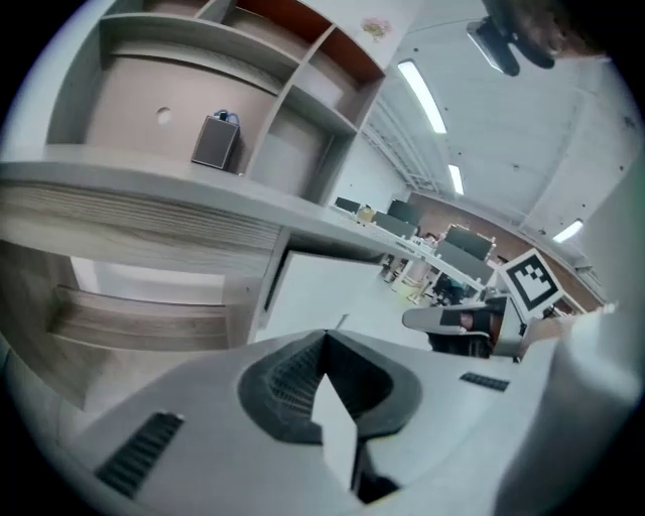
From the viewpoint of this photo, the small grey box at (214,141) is 25.1 centimetres away.
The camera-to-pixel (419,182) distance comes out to 401.1 centimetres.
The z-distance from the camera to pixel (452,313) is 13.2 centimetres.
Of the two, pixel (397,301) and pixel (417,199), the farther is pixel (417,199).
